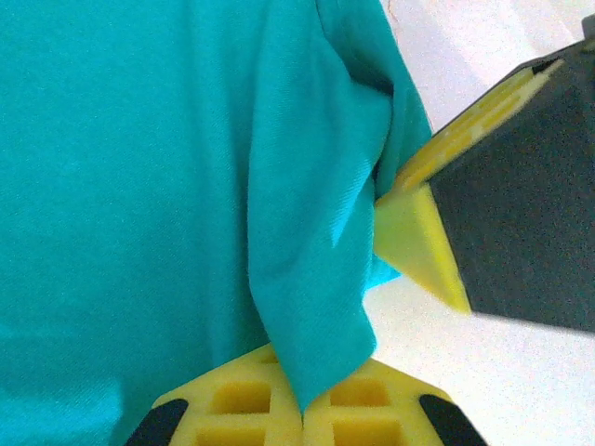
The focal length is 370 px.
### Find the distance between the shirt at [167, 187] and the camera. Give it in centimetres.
11.0 cm

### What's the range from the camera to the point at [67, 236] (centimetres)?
9.3 cm

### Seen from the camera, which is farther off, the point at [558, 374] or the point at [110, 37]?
The point at [558, 374]

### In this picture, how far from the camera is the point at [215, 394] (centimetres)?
6.6 cm

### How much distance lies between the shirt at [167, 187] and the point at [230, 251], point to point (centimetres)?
2.7 cm

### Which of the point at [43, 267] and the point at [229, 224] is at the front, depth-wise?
The point at [43, 267]

